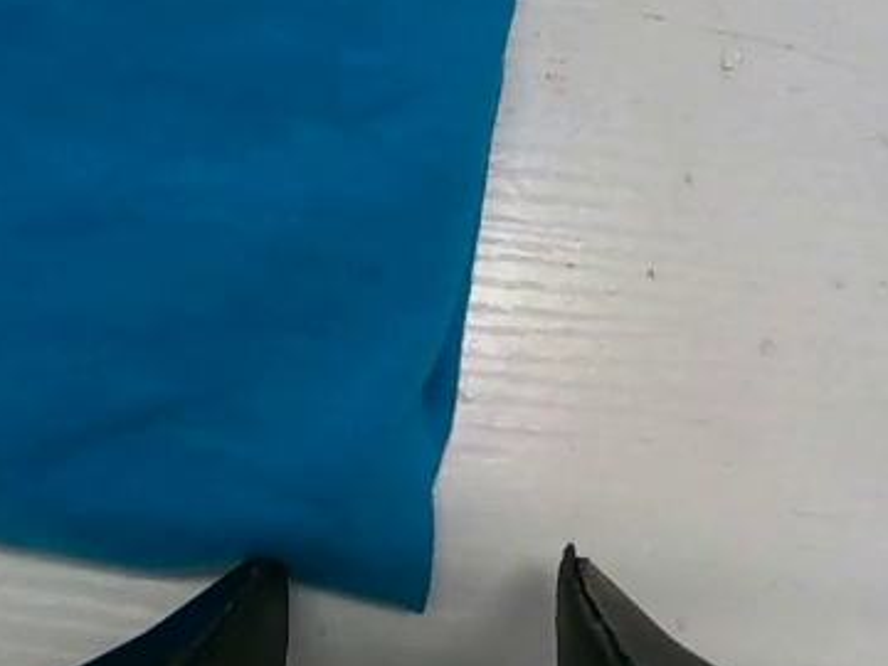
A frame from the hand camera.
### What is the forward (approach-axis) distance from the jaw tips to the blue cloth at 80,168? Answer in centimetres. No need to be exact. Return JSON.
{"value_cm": 3}

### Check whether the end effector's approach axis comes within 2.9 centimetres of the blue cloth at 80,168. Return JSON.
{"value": false}

